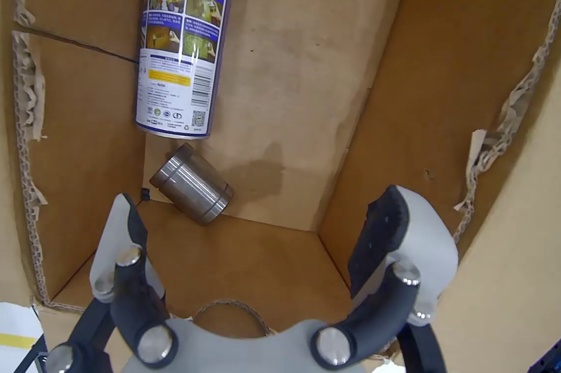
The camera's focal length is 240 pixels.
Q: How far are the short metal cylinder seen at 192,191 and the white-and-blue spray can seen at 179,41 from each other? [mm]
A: Roughly 121 millimeters.
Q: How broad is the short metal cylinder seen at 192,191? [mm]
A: Roughly 69 millimeters.
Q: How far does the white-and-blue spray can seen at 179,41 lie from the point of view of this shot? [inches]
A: Roughly 6 inches.
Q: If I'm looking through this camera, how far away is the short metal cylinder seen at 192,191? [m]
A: Roughly 0.22 meters.
